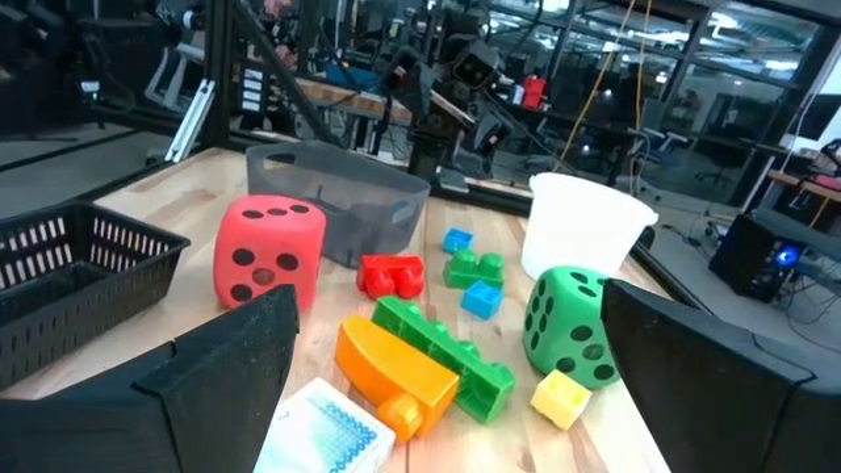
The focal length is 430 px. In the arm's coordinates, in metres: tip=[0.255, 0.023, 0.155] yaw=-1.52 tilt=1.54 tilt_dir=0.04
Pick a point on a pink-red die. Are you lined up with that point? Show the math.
Pink-red die: pixel (270, 250)
Spot straight below the gripper: below the picture
Error right in the picture ≈ -0.108 m
Error up in the picture ≈ 0.205 m
Picture right, in the arm's axes = (cos(yaw), sin(yaw)) = (cos(-1.52), sin(-1.52)) = (0.051, -0.999)
Picture up, in the arm's axes = (-sin(yaw), cos(yaw)) = (0.999, 0.051)
Move = error right × picture right + error up × picture up = -0.108 × (0.051, -0.999) + 0.205 × (0.999, 0.051) = (0.199, 0.118) m
Goal = tip + move = (0.255, 0.023) + (0.199, 0.118) = (0.454, 0.141) m
Length of the move = √(0.199² + 0.118²) = 0.231 m
Lined up (within 0.02 m)? 0.231 ≥ 0.02, so no
